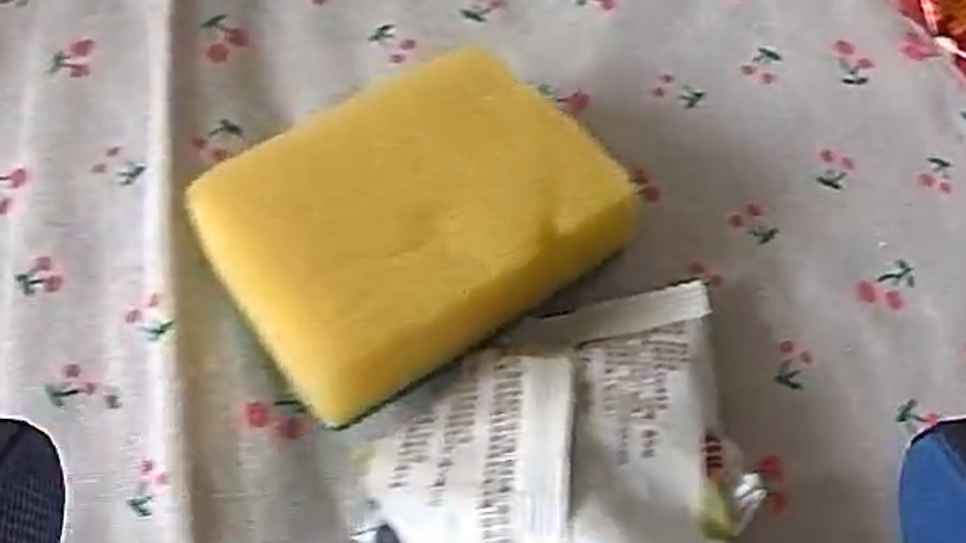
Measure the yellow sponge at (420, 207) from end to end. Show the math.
Actual size ≈ 8.6 cm
Edges: (247, 317), (566, 117)
Apparent size = sqrt((566 - 247)^2 + (317 - 117)^2) = 377 px
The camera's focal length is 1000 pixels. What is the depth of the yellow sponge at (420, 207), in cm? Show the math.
Depth = focal length * actual size / apparent size = 1000 * 8.6 / 377 = 22.8 cm
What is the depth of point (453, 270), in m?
0.207
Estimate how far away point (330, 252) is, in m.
0.205
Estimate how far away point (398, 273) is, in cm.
20.4
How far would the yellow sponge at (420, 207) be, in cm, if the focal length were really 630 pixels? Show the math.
Depth = focal length * actual size / apparent size = 630 * 8.6 / 377 = 14.4 cm
